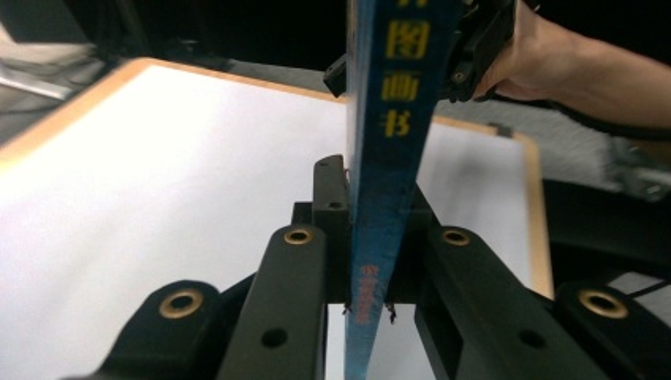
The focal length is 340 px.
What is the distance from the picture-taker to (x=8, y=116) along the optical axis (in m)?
1.44

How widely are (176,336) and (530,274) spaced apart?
12.01 inches

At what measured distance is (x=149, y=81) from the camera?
46.5cm

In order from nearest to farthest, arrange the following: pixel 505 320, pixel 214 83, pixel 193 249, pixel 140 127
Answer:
pixel 505 320 → pixel 193 249 → pixel 140 127 → pixel 214 83

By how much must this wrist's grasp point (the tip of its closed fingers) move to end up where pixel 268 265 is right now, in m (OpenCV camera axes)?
(-0.023, 0.013, -0.044)

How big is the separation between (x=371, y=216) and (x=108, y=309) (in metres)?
0.27

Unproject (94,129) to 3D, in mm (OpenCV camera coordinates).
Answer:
(-282, -71, 398)

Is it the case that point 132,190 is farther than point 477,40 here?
Yes

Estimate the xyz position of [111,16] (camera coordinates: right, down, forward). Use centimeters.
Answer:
(-97.4, -75.5, 148.1)

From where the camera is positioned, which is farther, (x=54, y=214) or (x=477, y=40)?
(x=54, y=214)

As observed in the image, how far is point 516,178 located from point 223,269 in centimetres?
30.3

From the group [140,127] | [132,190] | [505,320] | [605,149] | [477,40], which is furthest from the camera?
[605,149]

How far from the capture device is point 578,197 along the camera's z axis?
1.228ft

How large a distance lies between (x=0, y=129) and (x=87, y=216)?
1.58m

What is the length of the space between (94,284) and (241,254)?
4.53 inches

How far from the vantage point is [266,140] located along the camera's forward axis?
15.24 inches

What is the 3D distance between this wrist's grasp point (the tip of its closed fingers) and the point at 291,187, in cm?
23.5

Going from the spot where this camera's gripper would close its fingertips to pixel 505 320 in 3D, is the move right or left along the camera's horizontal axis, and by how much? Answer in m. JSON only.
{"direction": "right", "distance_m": 0.017}

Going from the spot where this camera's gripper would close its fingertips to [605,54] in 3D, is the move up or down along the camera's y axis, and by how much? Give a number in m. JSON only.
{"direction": "up", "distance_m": 0.102}

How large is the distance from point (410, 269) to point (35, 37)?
7.277 feet

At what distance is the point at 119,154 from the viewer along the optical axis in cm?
36.9

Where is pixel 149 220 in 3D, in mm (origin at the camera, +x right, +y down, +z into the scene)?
(-169, 28, 311)

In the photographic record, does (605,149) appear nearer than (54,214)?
No

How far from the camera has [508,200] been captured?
1.112 ft

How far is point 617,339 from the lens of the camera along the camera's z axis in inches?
2.05

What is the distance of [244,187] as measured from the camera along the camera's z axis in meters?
0.34

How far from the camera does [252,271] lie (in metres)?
0.28
